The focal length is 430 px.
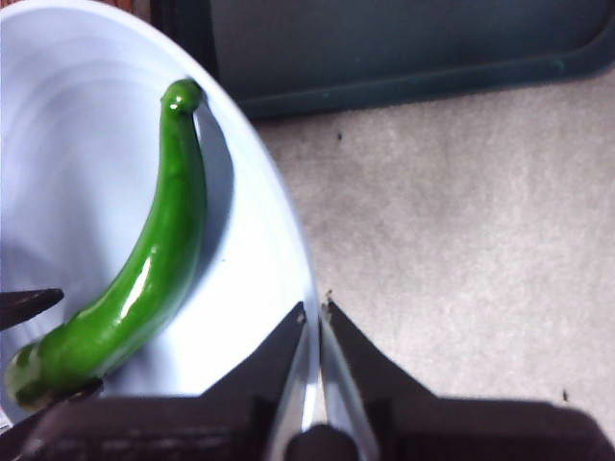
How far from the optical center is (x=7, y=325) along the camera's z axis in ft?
0.576

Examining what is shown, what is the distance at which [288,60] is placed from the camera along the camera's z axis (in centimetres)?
23.9

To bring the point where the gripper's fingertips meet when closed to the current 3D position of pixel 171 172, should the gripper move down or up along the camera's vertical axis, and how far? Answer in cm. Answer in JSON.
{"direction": "up", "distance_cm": 4.5}

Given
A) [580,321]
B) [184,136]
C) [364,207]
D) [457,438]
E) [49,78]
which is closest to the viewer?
[457,438]

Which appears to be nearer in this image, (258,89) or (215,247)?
(215,247)

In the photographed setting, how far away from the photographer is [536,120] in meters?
0.187

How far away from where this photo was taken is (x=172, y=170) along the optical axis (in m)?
0.142

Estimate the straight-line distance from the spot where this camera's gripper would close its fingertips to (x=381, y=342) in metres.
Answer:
0.113

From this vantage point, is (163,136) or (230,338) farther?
(230,338)

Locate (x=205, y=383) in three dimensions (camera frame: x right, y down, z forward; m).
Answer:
(-0.043, 0.060, 0.169)

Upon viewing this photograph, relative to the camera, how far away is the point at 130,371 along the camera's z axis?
0.604ft

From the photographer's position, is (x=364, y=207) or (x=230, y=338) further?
(x=364, y=207)

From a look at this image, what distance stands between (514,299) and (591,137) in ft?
0.249

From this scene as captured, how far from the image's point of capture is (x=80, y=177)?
182 mm

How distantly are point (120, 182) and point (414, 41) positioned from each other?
0.481 feet

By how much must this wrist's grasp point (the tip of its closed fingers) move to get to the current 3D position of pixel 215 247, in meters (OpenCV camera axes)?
(-0.036, -0.019, 0.025)

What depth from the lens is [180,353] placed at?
0.571 feet

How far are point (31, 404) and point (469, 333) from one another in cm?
19.7

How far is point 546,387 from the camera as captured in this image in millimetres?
197

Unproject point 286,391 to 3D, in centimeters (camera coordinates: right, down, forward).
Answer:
(-0.5, 3.2, 8.4)

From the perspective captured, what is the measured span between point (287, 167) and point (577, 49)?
0.148 m

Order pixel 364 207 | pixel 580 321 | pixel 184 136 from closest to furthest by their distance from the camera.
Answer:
1. pixel 184 136
2. pixel 580 321
3. pixel 364 207

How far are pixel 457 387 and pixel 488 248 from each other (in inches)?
2.85

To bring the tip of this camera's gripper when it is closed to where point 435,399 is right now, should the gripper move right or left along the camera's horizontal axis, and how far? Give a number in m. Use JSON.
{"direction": "right", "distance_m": 0.016}

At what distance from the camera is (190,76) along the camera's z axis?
0.423 ft

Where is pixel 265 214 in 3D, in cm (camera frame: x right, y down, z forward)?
(-1.6, -0.5, 14.2)

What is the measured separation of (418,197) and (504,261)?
1.96 inches
